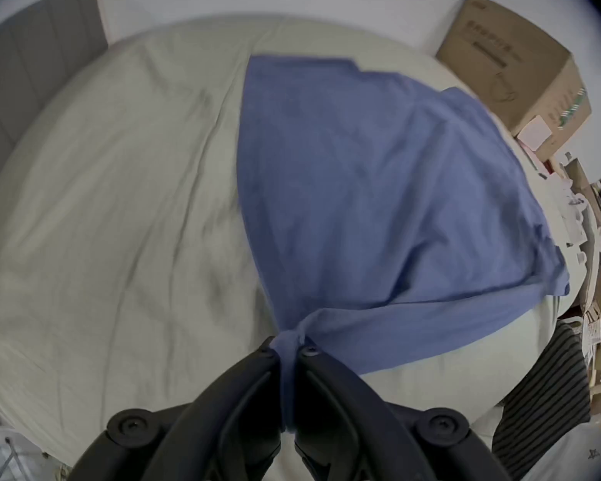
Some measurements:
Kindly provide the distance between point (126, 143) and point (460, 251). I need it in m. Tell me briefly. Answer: Straight-line distance, point (126, 143) to point (460, 251): 0.402 meters.
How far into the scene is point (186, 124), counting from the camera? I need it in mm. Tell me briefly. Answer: The estimated depth of point (186, 124) from the camera is 205 millimeters.
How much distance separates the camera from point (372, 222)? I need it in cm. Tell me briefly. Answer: Point (372, 222) appears at a camera distance of 19.7 centimeters.
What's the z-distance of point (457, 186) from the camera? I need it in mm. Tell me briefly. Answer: The camera sees point (457, 186) at a depth of 245 millimeters.
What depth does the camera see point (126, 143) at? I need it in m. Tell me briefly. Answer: The distance between the lens and point (126, 143) is 0.185 meters.
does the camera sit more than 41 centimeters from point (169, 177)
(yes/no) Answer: no
